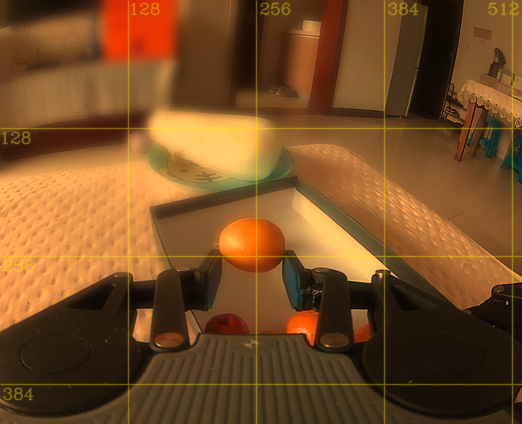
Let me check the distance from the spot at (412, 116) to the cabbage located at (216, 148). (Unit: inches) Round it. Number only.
154
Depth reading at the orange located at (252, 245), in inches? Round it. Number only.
5
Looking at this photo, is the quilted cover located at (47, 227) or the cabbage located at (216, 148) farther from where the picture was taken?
cabbage
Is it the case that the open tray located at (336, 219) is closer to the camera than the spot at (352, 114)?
Yes
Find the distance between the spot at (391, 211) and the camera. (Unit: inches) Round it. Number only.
14
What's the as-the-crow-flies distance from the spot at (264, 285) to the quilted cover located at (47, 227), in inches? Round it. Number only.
10
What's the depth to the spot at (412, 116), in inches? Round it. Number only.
132
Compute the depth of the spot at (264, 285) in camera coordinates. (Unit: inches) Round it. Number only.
9
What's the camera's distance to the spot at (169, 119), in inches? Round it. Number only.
14
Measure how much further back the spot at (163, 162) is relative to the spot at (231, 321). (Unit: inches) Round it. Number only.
8
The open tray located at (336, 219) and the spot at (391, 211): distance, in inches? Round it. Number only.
5
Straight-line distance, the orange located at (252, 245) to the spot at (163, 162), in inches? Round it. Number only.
11
